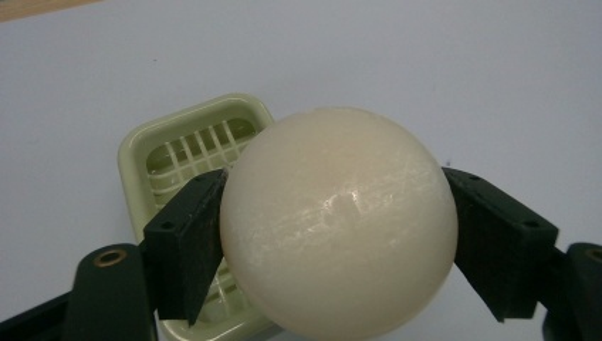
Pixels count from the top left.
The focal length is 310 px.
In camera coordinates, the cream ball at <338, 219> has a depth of 71 millimeters.
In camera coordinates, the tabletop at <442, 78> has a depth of 234 millimeters.
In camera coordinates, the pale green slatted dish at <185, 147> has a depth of 182 millimeters.
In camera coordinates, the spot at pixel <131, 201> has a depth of 150 millimeters.
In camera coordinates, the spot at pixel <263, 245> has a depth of 73 millimeters.
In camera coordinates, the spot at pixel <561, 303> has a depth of 63 millimeters.
